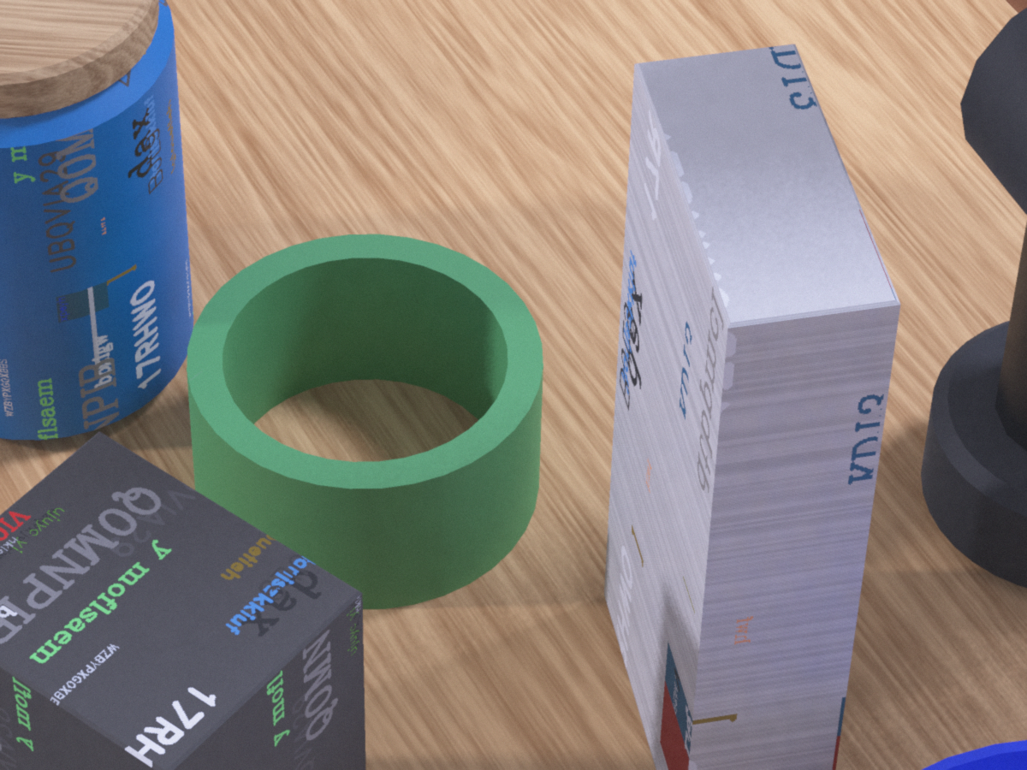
Need to know the nearer one: the spot at (193, 357) or the box near (743, 415). Answer in a sentence. It's the box near (743, 415).
what depth is the spot at (13, 576) at
Use centimeters. Answer in a sentence. It's 76.7 cm away.
what depth is the spot at (418, 741) at
Use centimeters. Tell me briefly. Around 89.3 cm.
